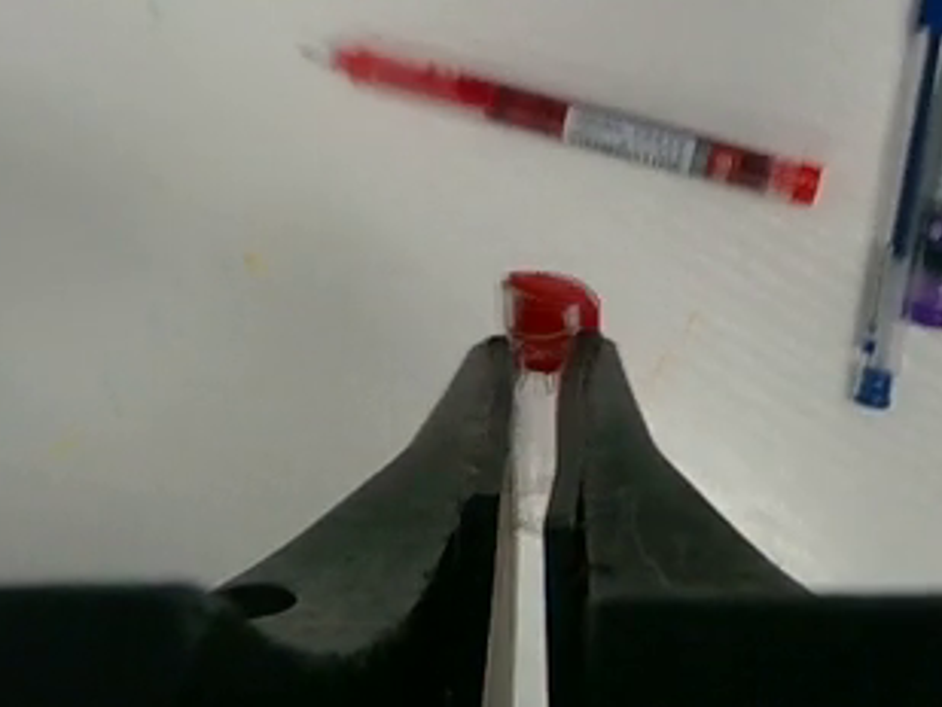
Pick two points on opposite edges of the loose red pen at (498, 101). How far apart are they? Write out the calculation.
Real size ≈ 11.7 cm
Opposite edges: (324, 55), (818, 187)
Apparent size = sqrt((818 - 324)^2 + (187 - 55)^2) = 511 px
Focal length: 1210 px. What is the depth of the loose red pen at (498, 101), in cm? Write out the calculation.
Depth = focal length * real size / apparent size = 1210 * 11.7 / 511 = 27.7 cm
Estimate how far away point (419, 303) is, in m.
0.282
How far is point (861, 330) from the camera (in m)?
0.269
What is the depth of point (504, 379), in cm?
12.8
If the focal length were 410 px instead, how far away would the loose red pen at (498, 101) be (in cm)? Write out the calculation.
Depth = focal length * real size / apparent size = 410 * 11.7 / 511 = 9.4 cm
